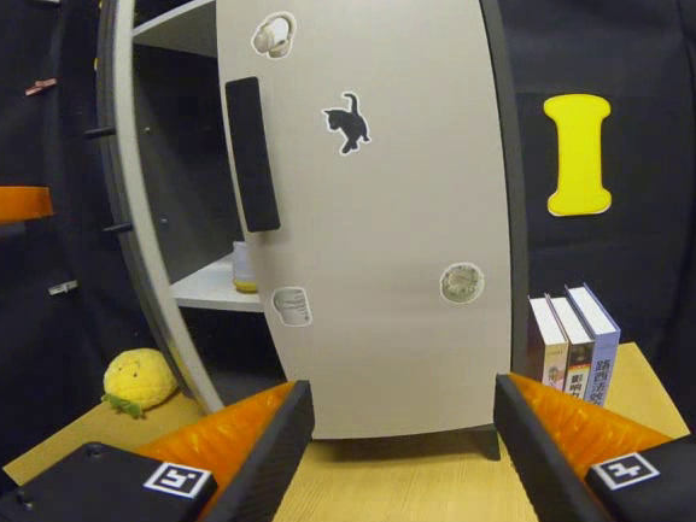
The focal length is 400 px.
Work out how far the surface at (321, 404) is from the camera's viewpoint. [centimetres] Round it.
44
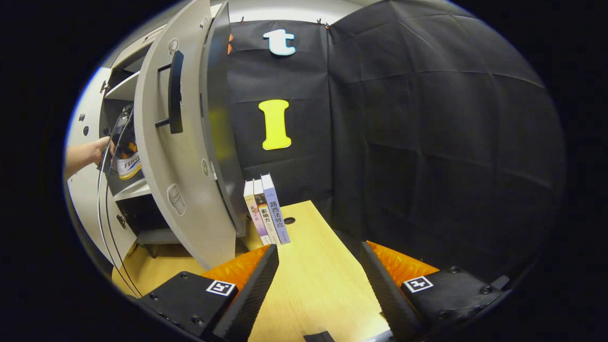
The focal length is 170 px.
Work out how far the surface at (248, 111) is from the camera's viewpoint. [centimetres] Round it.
72
